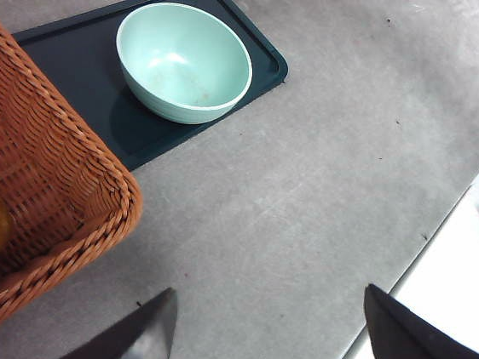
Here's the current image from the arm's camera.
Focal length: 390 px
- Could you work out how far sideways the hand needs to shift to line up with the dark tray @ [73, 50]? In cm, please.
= 19.0 left
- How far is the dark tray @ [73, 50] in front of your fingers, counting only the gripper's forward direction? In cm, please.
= 29.3
